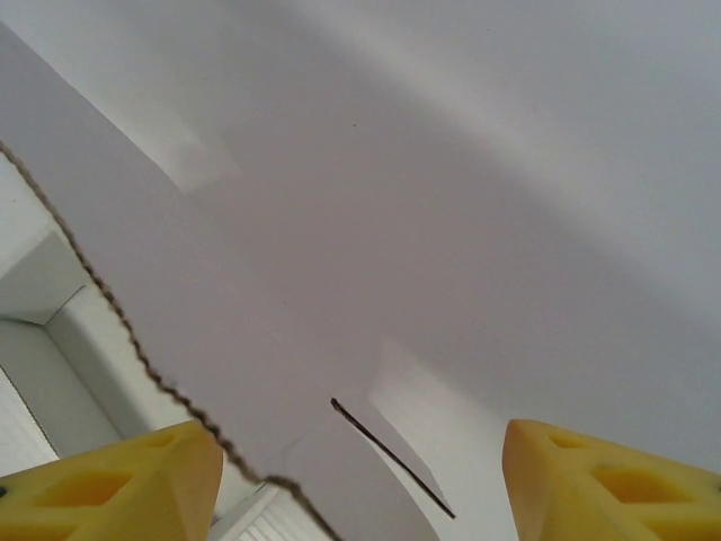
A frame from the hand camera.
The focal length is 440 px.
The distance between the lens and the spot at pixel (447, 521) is 7.8 in.
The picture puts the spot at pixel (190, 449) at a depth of 3.1 in.
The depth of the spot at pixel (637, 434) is 7.9 in.
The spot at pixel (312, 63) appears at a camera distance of 10.3 in.
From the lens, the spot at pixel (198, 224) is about 9.5 in away.
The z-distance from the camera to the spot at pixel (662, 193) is 8.9 in.
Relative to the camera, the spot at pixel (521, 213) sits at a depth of 9.0 in.
